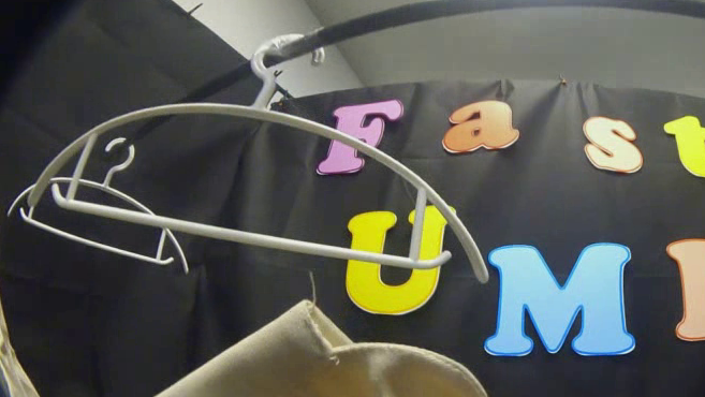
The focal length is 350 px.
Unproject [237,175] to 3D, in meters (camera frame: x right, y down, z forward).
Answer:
(-0.418, -0.105, 1.188)

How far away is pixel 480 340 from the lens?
0.66 metres

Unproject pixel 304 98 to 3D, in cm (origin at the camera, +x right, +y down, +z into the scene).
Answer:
(-22.5, -46.3, 136.4)

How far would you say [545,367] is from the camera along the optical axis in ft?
1.85

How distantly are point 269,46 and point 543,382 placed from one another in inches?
31.76

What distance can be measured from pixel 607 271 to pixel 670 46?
2301 millimetres

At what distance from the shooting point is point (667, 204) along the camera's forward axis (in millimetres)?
615

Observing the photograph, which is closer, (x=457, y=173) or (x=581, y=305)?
(x=581, y=305)

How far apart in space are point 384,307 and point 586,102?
0.95 metres

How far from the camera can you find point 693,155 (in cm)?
64.0

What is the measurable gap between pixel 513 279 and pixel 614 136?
596 millimetres

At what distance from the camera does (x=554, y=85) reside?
98.3 centimetres

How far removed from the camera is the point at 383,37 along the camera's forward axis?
2475 mm

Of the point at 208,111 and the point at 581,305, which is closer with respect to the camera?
the point at 208,111

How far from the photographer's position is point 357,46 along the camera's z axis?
2.66 metres

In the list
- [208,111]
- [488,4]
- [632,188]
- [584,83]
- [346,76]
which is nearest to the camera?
[488,4]

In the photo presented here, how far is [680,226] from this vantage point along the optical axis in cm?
56.8

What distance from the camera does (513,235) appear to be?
0.76 m

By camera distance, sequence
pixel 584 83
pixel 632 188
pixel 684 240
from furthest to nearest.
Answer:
1. pixel 584 83
2. pixel 632 188
3. pixel 684 240

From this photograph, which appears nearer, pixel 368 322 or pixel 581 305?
pixel 581 305

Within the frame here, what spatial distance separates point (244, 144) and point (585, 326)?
1.27 meters

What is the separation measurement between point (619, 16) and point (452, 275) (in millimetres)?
2294

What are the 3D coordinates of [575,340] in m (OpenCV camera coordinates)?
(0.467, 0.346, 0.564)
